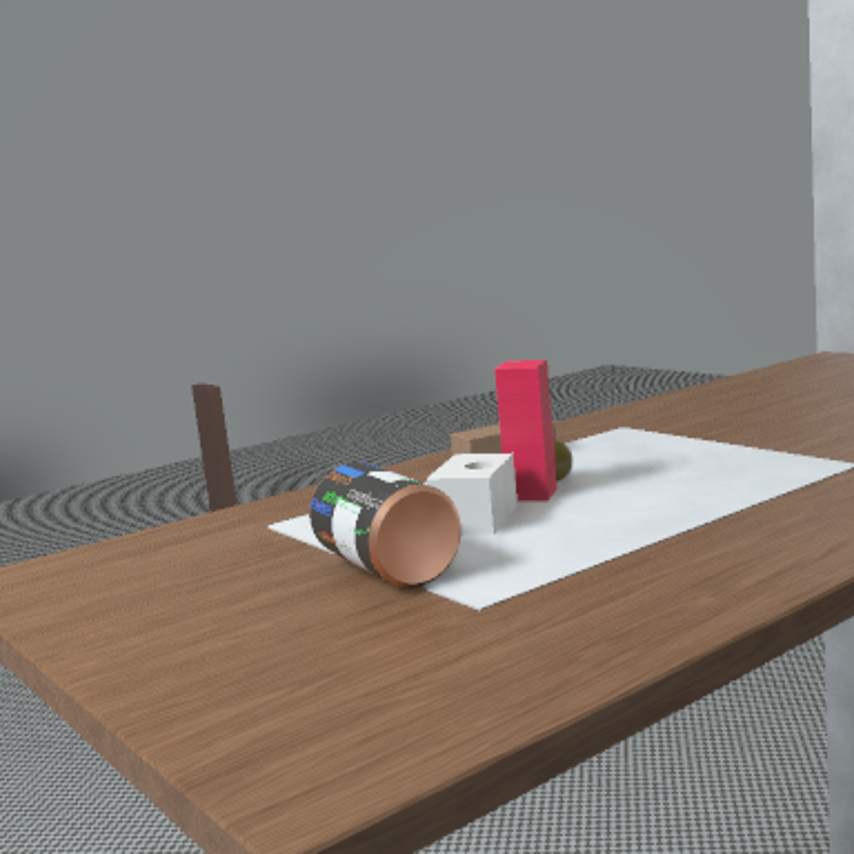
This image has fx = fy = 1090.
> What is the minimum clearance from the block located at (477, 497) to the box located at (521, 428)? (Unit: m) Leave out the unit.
0.014
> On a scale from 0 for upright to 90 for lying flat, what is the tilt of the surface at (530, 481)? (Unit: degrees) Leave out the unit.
0
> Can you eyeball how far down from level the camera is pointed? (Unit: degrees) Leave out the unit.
12
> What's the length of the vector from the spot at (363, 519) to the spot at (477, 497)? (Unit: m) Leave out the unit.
0.138
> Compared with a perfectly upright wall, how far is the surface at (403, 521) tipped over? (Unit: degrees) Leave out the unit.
0
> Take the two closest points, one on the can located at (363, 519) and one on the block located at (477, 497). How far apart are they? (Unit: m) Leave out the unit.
0.028
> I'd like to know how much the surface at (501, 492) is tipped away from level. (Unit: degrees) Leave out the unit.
90
